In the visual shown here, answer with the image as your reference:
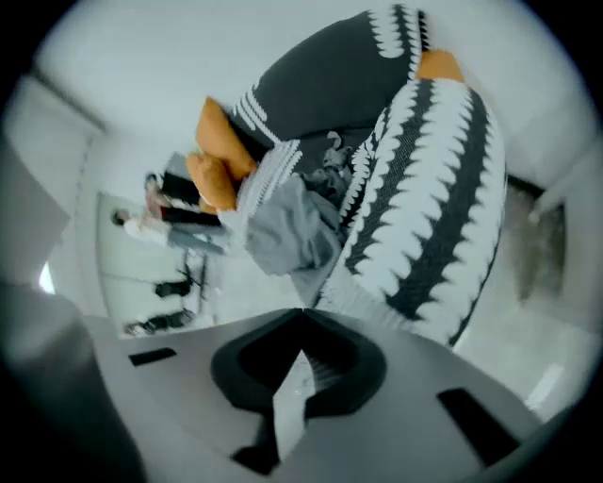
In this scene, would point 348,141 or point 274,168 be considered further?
point 274,168

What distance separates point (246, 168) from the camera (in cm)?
70.2

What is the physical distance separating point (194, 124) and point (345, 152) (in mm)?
1284

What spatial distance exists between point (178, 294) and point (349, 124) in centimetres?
320.3

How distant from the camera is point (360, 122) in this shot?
32.0 cm

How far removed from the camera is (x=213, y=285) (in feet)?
6.701

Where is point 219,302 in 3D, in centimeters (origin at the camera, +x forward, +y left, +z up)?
(181.6, 124.6, -94.2)

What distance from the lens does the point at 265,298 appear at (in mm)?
1108

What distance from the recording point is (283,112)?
1.348 ft

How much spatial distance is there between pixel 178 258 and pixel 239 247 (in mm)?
1919

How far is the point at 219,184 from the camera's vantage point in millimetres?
668

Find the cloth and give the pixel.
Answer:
(286, 226)

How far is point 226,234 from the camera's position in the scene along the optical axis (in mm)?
1911

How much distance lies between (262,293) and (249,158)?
1.025 metres

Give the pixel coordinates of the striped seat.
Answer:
[432,189]

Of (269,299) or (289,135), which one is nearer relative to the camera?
(289,135)

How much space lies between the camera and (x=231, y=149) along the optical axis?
64.0 centimetres

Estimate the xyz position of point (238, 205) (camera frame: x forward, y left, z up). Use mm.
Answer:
(799, 388, 204)
